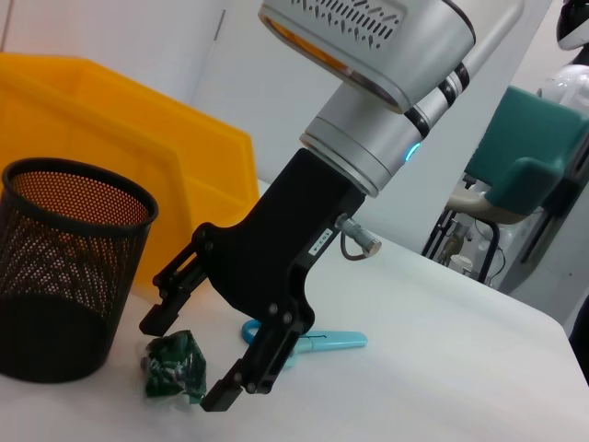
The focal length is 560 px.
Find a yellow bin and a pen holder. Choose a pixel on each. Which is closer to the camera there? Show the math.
Yellow bin: pixel (66, 108), depth: about 40.6 cm
Pen holder: pixel (76, 221), depth: about 27.7 cm
Compare the depths: 27.7 < 40.6
Closer: pen holder
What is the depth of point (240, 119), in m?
0.826
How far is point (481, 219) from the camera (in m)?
1.430
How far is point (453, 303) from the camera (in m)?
0.664
